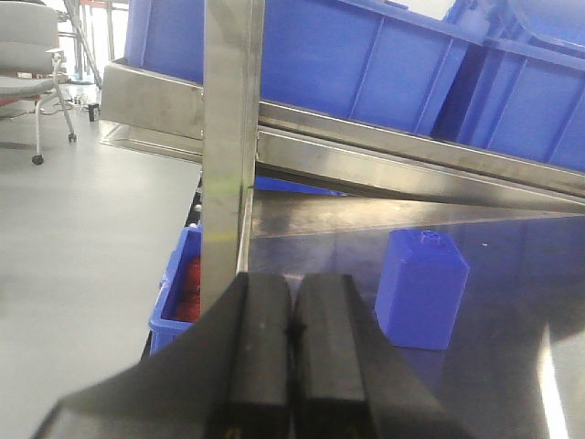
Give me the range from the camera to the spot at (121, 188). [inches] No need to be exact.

90in.

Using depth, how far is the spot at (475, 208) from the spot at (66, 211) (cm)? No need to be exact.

185cm

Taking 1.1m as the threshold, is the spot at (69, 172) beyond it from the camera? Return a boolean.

true

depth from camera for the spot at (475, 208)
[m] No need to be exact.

Its depth is about 0.57m.

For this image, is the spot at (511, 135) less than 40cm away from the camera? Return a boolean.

false

